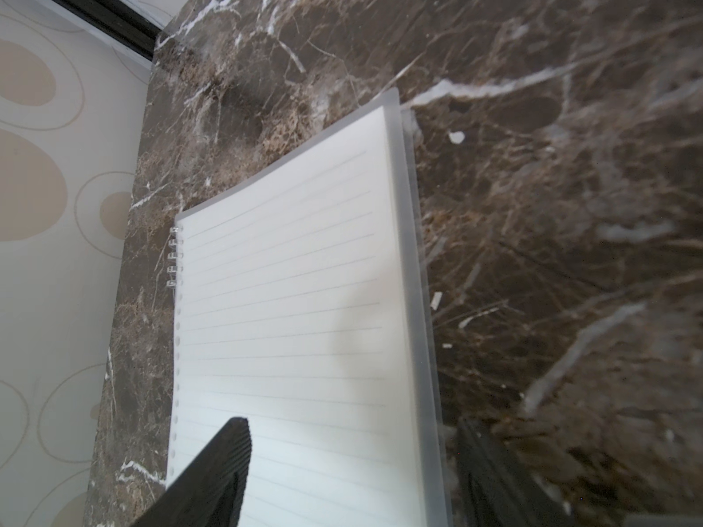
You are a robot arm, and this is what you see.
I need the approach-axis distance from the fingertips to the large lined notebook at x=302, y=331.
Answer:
Roughly 5.3 cm ahead of the tips.
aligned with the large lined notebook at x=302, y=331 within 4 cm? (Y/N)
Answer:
Y.
